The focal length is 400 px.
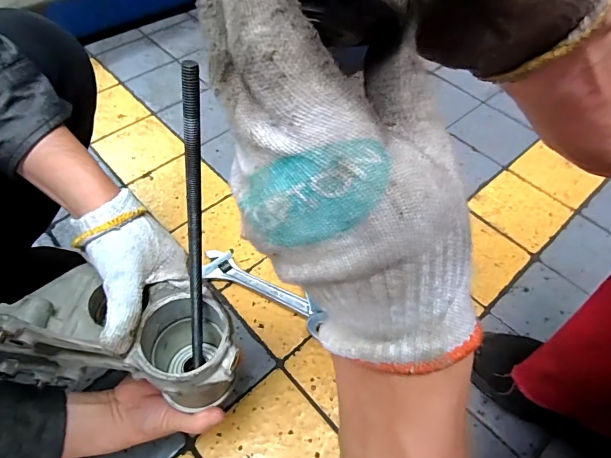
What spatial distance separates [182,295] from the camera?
1.091ft

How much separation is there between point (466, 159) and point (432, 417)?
2.470ft

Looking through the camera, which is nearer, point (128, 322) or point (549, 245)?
point (128, 322)

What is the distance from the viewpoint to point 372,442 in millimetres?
169

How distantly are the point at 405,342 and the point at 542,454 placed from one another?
20.27 inches

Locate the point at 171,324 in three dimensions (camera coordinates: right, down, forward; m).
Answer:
(-0.122, 0.087, 0.353)

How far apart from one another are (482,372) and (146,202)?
617 mm

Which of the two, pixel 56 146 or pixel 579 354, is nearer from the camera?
pixel 56 146

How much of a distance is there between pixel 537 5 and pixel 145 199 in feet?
2.22

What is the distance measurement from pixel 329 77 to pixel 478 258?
0.66 m

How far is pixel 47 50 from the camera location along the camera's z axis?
0.38 metres

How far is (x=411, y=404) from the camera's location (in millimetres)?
162

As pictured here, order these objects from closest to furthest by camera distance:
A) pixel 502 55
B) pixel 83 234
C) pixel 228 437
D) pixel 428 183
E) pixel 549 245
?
pixel 428 183 → pixel 502 55 → pixel 83 234 → pixel 228 437 → pixel 549 245

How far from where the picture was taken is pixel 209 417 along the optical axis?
0.35 meters

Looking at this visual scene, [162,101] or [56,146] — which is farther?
[162,101]

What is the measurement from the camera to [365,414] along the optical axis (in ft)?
0.57

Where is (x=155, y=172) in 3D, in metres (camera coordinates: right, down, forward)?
(-0.292, -0.110, 0.765)

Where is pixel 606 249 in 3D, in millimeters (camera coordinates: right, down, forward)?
(531, 37, 721)

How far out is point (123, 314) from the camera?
11.91 inches

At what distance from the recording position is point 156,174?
763 mm

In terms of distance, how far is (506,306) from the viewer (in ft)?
2.14

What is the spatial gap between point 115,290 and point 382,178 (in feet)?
0.86

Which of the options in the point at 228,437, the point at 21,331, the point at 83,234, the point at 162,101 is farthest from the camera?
the point at 162,101
